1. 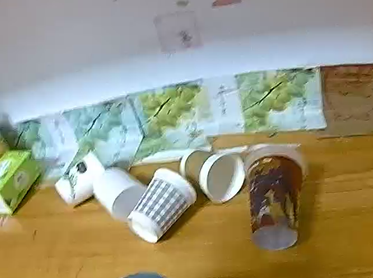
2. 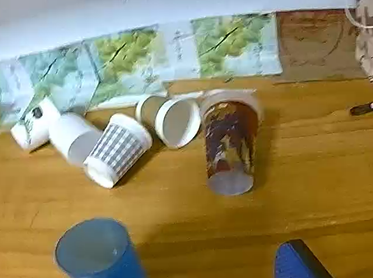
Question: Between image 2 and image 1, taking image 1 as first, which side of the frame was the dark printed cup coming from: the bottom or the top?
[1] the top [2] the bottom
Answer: 2

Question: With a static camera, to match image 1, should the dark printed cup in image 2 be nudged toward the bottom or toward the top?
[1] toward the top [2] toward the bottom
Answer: 2

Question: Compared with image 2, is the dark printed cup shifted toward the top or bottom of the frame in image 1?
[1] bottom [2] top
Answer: 1

